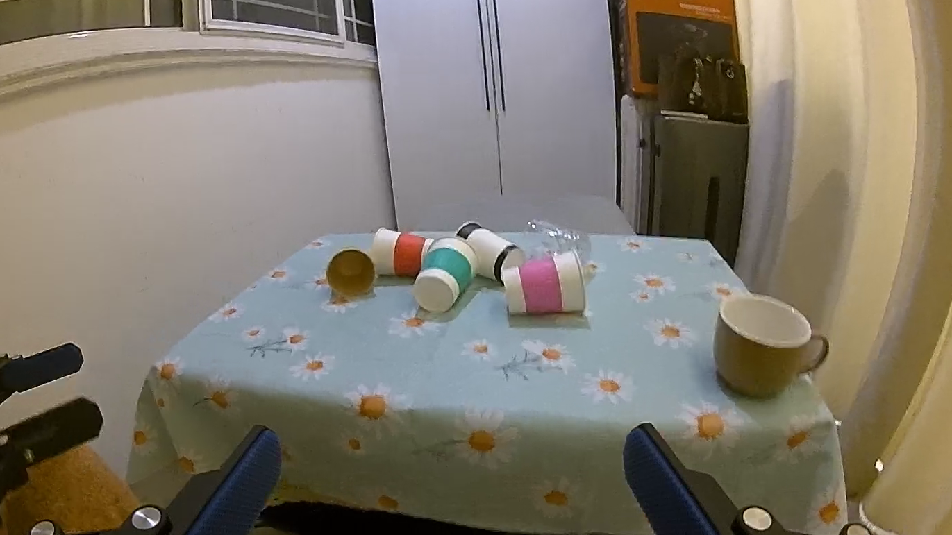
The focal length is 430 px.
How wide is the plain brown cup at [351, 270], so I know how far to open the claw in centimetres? 7.1 cm.
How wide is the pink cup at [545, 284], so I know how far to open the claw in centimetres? 9.3 cm.
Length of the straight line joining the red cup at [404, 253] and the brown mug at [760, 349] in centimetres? 47.5 cm.
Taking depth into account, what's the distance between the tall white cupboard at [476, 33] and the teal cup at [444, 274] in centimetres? 148.9 cm.
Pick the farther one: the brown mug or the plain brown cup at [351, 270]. The plain brown cup.
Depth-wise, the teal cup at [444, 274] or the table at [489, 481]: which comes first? The table.
